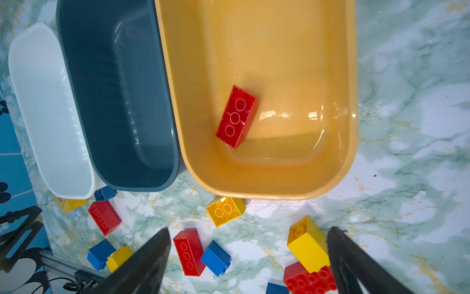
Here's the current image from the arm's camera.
Prompt: Quick question: the yellow lego at (307, 238) or the yellow tub at (276, 47), which is farther from the gripper's fingertips?
Response: The yellow tub

Prompt: To get the yellow tub at (276, 47) to the studs-up red brick at (302, 283), which way does it have to go in the frame: down or up?
Response: Down

Prompt: Starting at the red lego at (242, 104) in the picture, would you move down or up to reach the studs-up red brick at (302, 283)?
Response: Down

Prompt: quick one: gripper goes right, does it move toward the studs-up red brick at (302, 283)?
Response: Yes

